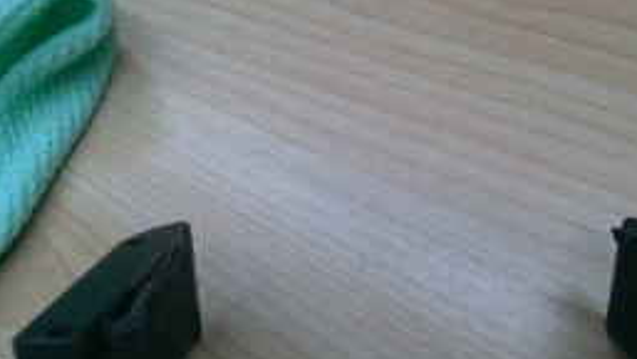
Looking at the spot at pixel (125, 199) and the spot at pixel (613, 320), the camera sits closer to the spot at pixel (613, 320).
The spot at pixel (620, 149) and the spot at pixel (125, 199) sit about 11 centimetres from each other.
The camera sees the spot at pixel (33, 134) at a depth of 13 centimetres.
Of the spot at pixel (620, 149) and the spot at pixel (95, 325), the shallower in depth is the spot at pixel (95, 325).
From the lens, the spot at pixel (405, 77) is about 13 centimetres away.
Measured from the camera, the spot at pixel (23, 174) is 12 centimetres away.
